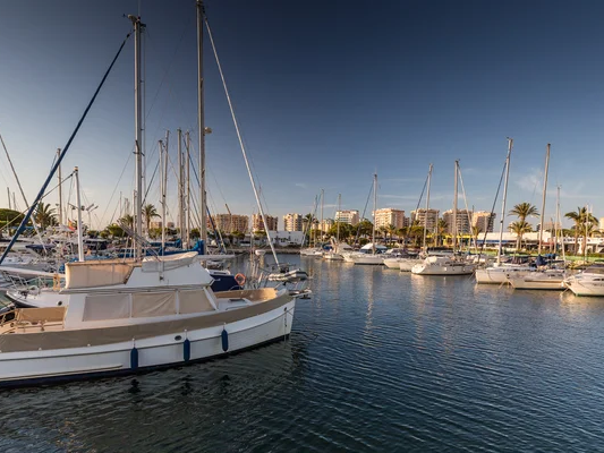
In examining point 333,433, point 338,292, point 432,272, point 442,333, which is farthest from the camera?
point 432,272

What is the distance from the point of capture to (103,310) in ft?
38.3

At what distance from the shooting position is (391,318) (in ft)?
69.2

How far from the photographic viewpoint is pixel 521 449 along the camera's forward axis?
8098mm

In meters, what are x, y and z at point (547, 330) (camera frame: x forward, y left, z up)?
(19.50, -15.47, -6.57)

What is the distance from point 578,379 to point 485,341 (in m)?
4.57

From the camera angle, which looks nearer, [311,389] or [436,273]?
[311,389]

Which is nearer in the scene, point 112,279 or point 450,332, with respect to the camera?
point 112,279

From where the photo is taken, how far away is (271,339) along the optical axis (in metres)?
14.8

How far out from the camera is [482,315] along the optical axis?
901 inches

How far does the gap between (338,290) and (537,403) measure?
72.5 ft

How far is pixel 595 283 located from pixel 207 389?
37790mm

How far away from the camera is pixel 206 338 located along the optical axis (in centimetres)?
1245

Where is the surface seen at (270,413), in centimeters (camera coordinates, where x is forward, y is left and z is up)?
(941, 100, -584)

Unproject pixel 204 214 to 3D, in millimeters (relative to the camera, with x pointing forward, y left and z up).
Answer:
(15442, 5001, 581)

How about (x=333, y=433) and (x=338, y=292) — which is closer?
(x=333, y=433)

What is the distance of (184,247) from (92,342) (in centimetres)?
2251

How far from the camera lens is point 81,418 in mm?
8826

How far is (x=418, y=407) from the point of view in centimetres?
997

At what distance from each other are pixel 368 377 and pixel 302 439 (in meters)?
4.59

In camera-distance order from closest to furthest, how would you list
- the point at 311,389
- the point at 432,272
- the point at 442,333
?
the point at 311,389 < the point at 442,333 < the point at 432,272

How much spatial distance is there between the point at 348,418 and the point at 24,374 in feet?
35.7

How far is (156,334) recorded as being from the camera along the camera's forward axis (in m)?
11.5
